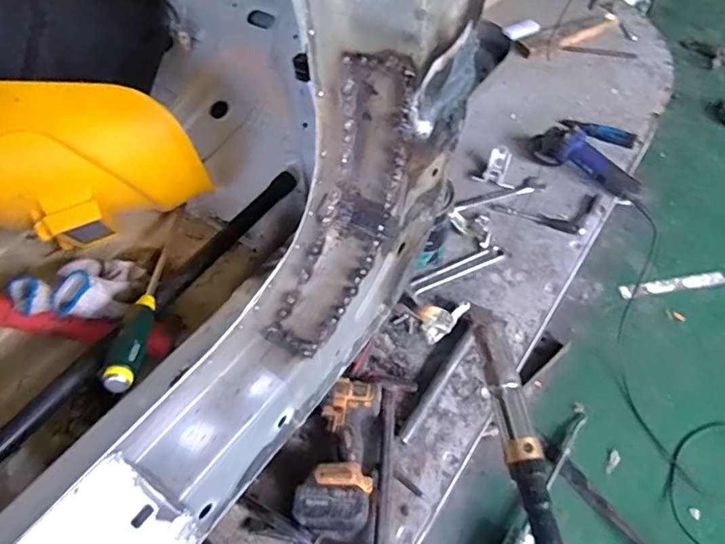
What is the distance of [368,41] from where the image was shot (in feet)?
1.522

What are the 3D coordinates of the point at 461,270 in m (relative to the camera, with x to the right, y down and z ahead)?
(0.219, -0.002, 1.197)

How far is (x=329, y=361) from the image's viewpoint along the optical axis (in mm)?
607

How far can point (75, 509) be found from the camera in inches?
17.36

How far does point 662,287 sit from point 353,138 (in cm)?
166.6

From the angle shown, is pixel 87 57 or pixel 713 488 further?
pixel 713 488

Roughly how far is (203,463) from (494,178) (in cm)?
108.4

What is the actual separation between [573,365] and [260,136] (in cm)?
124.4

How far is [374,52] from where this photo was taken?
0.468 m

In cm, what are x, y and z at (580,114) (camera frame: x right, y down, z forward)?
(62.6, -45.2, 155.8)

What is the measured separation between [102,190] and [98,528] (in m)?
0.412

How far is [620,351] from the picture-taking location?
5.458 ft

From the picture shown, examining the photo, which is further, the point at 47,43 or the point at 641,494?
the point at 641,494

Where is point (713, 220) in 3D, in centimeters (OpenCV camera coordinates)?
(132.8, -19.4, 205.1)

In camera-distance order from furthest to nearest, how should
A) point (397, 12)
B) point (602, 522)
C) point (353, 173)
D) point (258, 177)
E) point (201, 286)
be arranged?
1. point (602, 522)
2. point (258, 177)
3. point (201, 286)
4. point (353, 173)
5. point (397, 12)

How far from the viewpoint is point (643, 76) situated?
1.669 metres

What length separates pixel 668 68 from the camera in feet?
5.536

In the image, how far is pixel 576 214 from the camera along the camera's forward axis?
1301 millimetres

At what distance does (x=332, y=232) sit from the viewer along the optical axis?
1.896 feet

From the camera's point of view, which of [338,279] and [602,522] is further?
[602,522]

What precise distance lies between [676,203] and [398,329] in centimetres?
156.1

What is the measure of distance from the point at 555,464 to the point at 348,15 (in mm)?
1349

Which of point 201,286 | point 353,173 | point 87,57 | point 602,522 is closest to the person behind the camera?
point 353,173
